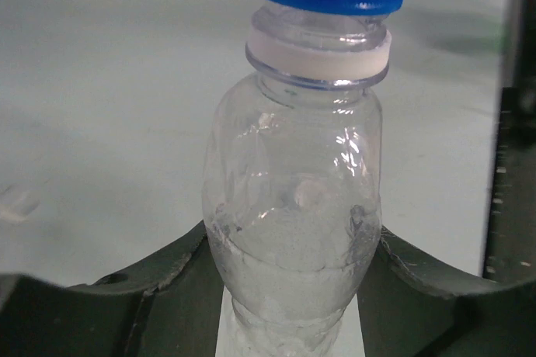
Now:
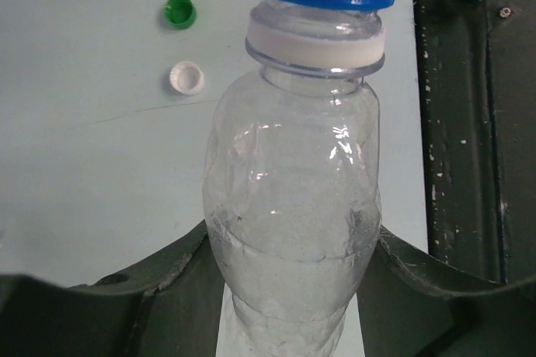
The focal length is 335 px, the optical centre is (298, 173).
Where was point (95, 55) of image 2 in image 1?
[194, 75]
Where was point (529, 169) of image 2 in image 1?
out of view
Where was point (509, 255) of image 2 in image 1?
out of view
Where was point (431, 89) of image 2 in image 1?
[500, 203]
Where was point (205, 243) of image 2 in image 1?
on the gripper
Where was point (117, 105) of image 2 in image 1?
[196, 124]
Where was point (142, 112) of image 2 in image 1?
[218, 137]
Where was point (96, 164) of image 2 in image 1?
[154, 170]
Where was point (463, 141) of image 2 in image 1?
[525, 263]
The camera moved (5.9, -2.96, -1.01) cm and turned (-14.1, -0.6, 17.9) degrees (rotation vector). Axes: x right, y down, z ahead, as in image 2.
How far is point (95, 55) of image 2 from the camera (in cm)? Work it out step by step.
Same point in image 1: (194, 75)
Lens distortion: small
Corrected for the turn = (194, 75) rotated by (14.1, 0.6, -17.9) degrees = (147, 20)
Disparity in x = 147 - 95 = 52 px
Pixels from centre = 147 - 298 = -151 px
Depth = (focal length * move right - pixels from centre * move ahead) / disparity = (335 * 5.9 - (-151) * (-1.01)) / 52 = (1976.5 - 152.51) / 52 = 1823.99 / 52 = 35.1 cm
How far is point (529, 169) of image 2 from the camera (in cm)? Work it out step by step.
Same point in image 1: out of view, so can't triangulate
Depth ≈ 30.7 cm
